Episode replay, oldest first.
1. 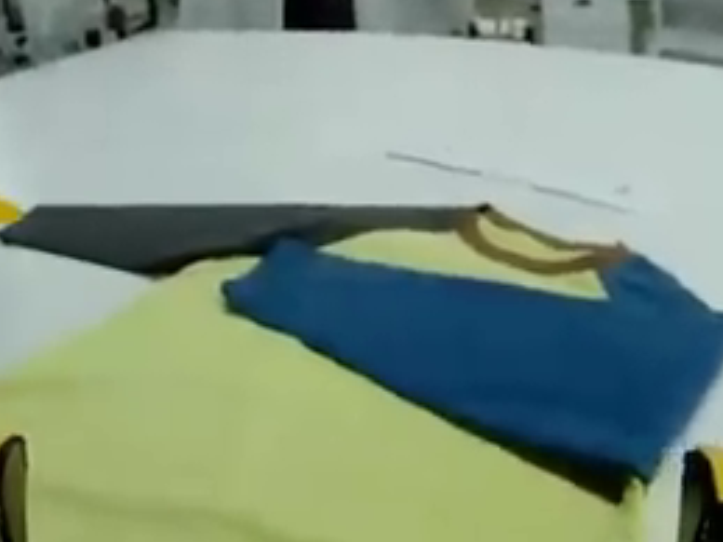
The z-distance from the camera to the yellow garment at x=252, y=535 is 24 centimeters.
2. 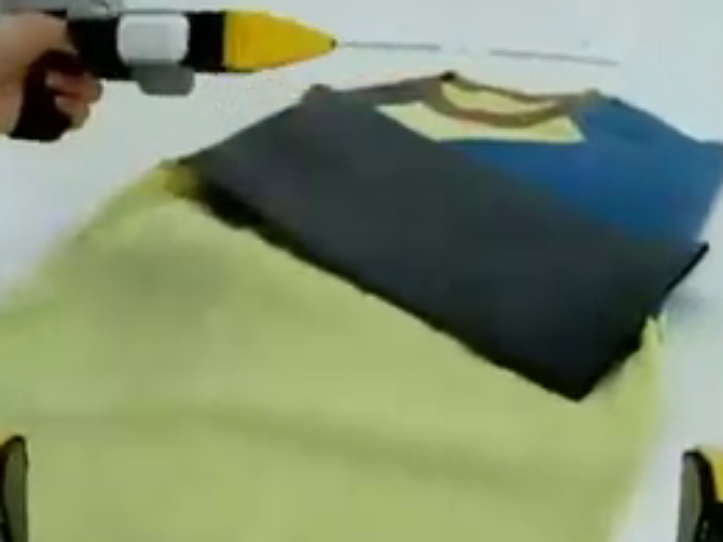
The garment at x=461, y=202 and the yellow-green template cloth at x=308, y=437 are 15 centimeters apart.
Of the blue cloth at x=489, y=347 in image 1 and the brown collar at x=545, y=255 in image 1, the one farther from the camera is the brown collar.
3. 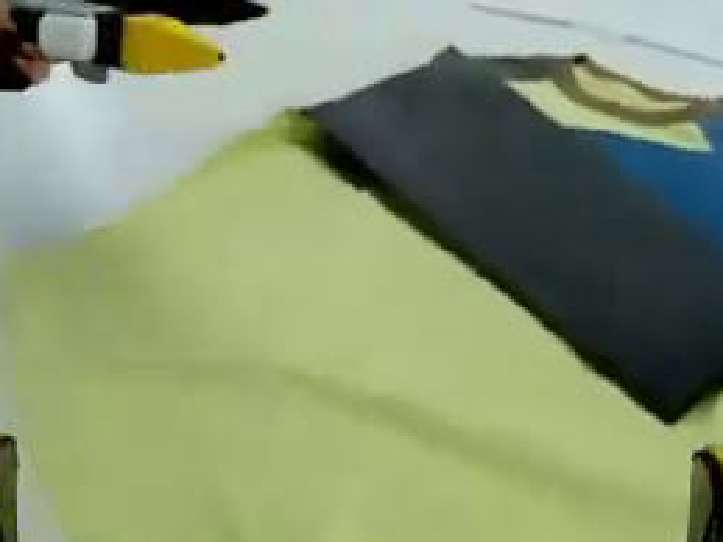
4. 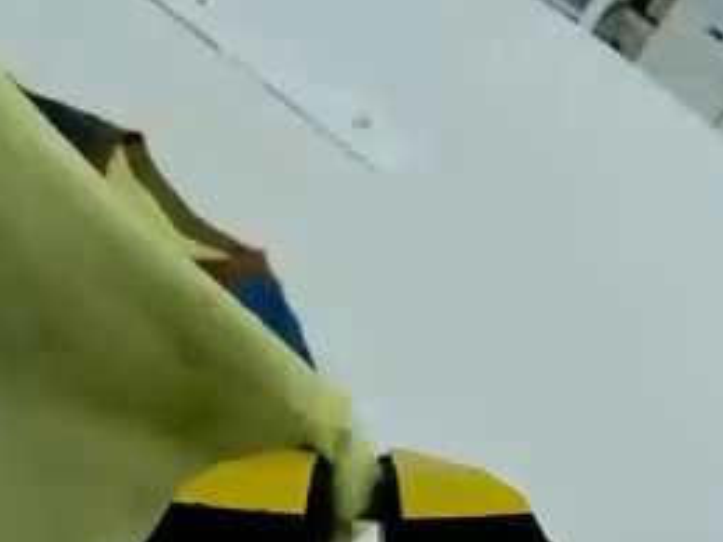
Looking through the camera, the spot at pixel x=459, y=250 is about 42 centimeters away.
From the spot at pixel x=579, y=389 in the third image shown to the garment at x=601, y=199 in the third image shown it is 12 centimeters.
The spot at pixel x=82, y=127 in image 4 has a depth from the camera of 34 centimeters.
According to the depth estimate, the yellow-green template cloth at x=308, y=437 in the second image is 22 centimeters from the camera.
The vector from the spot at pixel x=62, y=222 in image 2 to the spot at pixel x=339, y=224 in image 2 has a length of 23 centimeters.
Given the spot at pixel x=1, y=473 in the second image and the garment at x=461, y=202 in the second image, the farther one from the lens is the garment at x=461, y=202 in the second image.
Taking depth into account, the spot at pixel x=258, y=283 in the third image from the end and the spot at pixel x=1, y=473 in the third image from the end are 21 centimeters apart.
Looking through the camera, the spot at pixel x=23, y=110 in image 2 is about 27 centimeters away.
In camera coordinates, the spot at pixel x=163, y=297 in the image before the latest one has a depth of 30 centimeters.
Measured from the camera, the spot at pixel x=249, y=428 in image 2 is 23 centimeters away.
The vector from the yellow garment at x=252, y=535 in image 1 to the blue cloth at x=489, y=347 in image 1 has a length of 16 centimeters.
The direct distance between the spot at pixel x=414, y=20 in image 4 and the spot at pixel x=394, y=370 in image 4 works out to 44 centimeters.
